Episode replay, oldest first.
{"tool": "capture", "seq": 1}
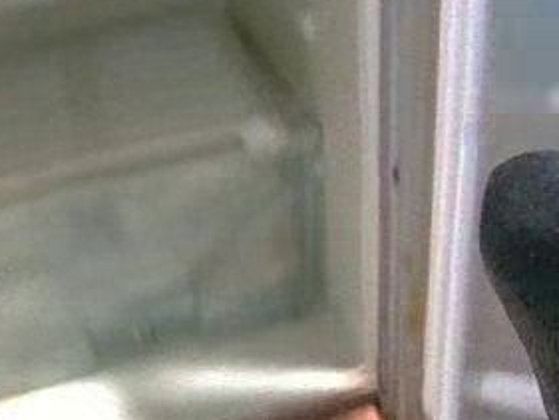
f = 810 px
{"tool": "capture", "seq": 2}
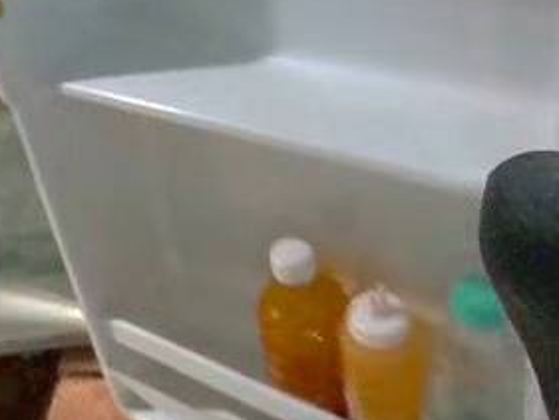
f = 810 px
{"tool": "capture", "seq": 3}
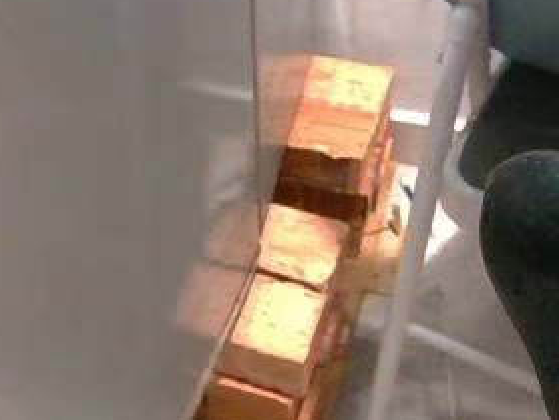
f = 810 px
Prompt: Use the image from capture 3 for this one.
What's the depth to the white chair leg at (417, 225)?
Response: about 0.731 m

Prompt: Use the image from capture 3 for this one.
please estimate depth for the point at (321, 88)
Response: about 1.030 m

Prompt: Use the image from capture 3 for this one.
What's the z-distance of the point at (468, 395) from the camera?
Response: about 0.965 m

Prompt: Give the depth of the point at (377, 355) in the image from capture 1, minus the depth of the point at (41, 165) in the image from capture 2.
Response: 0.214 m

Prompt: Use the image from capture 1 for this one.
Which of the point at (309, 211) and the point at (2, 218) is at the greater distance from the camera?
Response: the point at (309, 211)

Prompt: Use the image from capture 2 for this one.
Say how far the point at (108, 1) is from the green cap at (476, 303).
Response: about 0.294 m

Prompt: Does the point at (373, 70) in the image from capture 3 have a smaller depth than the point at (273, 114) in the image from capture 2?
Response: no

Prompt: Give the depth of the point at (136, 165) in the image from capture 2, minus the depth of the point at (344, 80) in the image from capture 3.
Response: -0.467 m

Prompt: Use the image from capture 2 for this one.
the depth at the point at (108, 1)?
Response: about 0.518 m

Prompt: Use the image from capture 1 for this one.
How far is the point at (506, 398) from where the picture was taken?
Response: about 0.594 m

